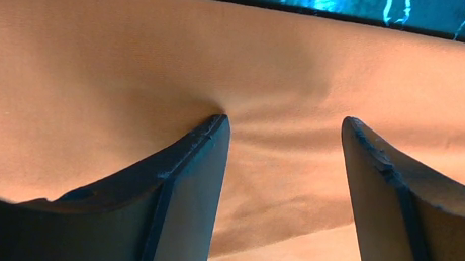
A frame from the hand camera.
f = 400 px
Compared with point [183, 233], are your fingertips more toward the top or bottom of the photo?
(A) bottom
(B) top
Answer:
(B) top
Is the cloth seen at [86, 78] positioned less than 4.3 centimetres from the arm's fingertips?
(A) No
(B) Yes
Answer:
(A) No
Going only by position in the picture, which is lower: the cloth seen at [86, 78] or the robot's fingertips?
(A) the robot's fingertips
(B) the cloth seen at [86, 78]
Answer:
(A) the robot's fingertips
